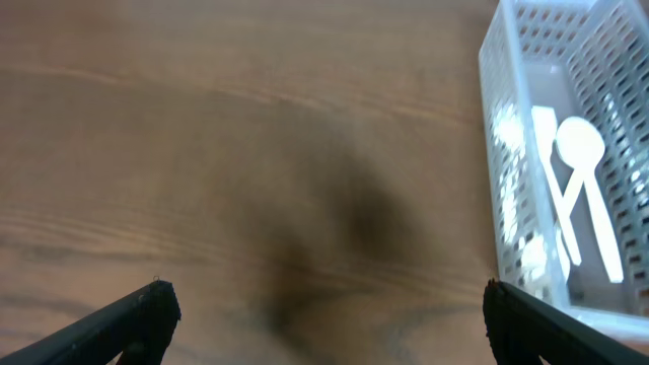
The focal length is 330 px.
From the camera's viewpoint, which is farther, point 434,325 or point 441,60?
point 441,60

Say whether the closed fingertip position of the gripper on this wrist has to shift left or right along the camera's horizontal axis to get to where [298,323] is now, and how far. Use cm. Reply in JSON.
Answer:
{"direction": "left", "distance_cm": 2.1}

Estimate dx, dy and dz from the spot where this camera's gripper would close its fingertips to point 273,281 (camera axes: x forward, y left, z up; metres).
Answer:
(0.174, 0.043, -0.047)

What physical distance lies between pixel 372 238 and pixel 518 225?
0.114 m

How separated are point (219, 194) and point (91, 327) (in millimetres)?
248

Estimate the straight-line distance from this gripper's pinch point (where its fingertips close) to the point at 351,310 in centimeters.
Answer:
17.9

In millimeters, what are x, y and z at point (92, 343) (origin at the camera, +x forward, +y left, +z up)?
(64, 46, -32)

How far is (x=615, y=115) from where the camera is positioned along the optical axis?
309 millimetres

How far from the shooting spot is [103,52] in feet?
1.301

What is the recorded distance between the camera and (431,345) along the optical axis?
0.816 ft

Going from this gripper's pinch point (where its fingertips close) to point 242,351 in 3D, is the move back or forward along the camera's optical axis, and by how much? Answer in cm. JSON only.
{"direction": "forward", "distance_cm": 14.9}

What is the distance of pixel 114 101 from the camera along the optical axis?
35.8 cm

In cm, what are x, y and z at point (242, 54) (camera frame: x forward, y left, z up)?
(39.9, 10.3, 15.6)

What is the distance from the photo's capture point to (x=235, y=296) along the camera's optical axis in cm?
26.3

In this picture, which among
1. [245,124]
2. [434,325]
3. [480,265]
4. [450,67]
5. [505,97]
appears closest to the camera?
[434,325]

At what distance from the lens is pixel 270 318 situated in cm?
25.5

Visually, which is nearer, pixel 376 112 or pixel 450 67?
pixel 376 112

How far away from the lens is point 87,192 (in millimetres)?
305

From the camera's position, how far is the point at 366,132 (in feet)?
1.132

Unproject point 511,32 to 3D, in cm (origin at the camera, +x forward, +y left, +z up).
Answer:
(29.6, -16.7, 13.6)

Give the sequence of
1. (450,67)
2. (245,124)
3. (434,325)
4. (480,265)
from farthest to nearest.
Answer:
(450,67), (245,124), (480,265), (434,325)

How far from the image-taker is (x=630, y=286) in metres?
0.264

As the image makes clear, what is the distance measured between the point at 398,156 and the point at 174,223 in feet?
0.720

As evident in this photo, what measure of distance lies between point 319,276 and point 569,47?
15.26 inches

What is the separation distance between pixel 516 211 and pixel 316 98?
0.226m

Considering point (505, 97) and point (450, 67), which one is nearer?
point (505, 97)

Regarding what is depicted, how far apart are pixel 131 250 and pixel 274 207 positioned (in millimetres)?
126
